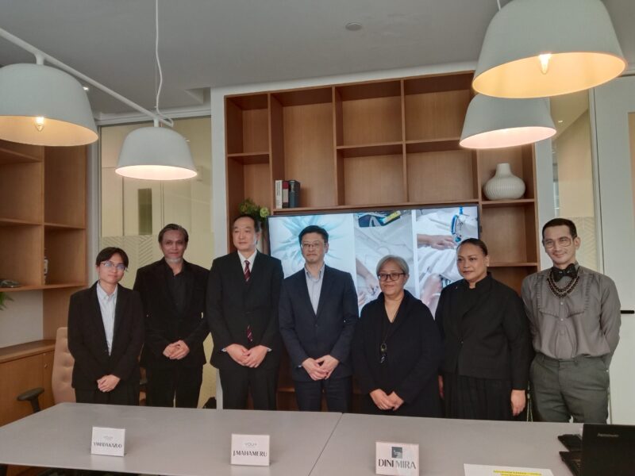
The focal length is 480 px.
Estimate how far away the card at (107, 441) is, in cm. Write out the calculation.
Edges: (90, 442), (125, 442)
True span ≈ 14.0 cm
Span in the image = 125 - 90 = 35 px
Depth = focal length × true span / span in the image = 480 × 14.0 / 35 = 192.0 cm
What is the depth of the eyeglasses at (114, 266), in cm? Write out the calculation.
Edges: (101, 263), (127, 268)
True span ≈ 15.6 cm
Span in the image = √((127 - 101)² + (268 - 263)²) = 26 px
Depth = focal length × true span / span in the image = 480 × 15.6 / 26 = 288.0 cm
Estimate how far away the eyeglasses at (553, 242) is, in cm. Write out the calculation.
Edges: (542, 242), (574, 239)
True span ≈ 15.9 cm
Span in the image = √((574 - 542)² + (242 - 239)²) = 32 px
Depth = focal length × true span / span in the image = 480 × 15.9 / 32 = 238.5 cm
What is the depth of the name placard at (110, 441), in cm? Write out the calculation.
Edges: (91, 441), (125, 441)
True span ≈ 14.0 cm
Span in the image = 125 - 91 = 34 px
Depth = focal length × true span / span in the image = 480 × 14.0 / 34 = 197.6 cm
